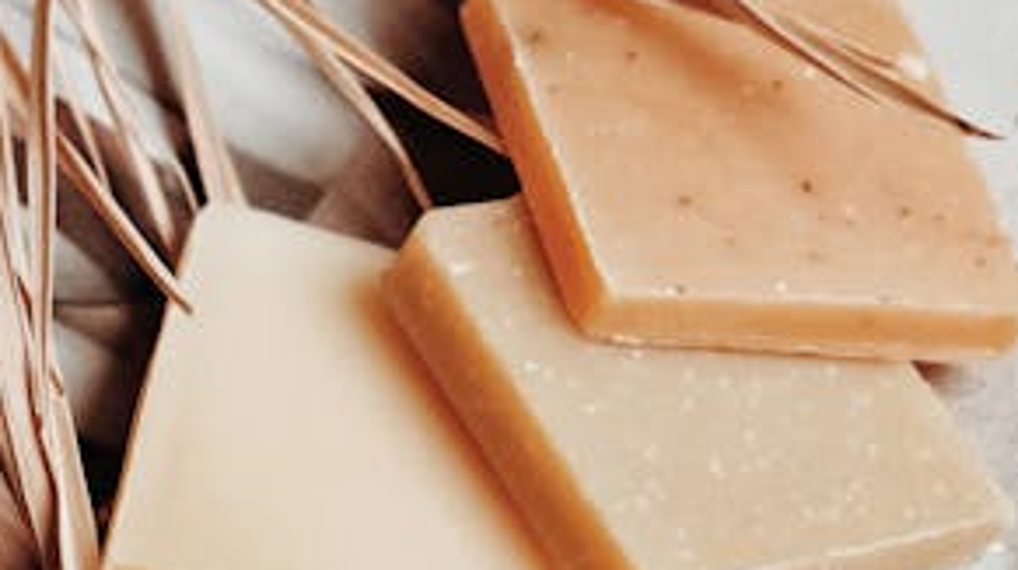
How far back from the lens is the handmade soap located at <687, 445>?
1) 407 mm
2) 1751 mm
3) 3634 mm
4) 844 mm
1
